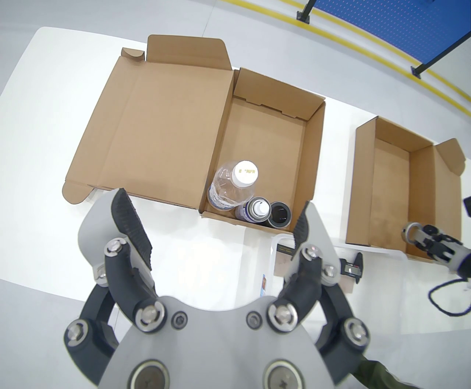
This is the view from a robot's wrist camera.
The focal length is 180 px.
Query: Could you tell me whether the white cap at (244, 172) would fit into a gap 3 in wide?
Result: yes
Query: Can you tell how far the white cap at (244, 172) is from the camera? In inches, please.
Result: Estimated at 8.3 in.
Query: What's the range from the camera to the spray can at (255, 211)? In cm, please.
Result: The depth is 29.8 cm.
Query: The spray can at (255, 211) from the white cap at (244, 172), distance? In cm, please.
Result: roughly 10.6 cm
